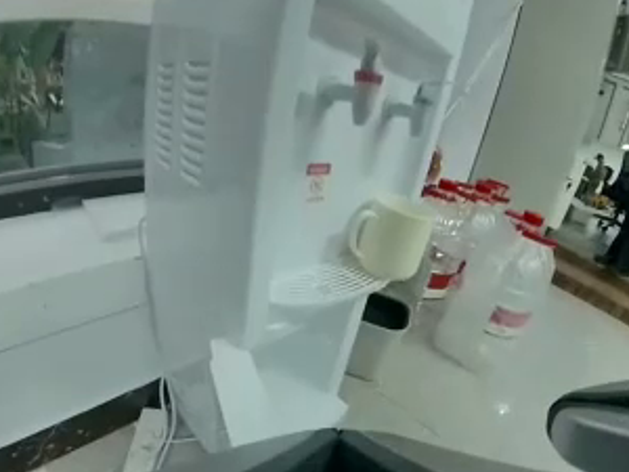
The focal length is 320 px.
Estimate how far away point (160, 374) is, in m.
0.602
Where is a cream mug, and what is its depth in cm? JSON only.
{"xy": [391, 238], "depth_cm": 37.6}
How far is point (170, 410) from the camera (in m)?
0.603
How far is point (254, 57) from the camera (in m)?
0.203
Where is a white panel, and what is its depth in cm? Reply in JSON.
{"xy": [246, 391], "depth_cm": 29.8}
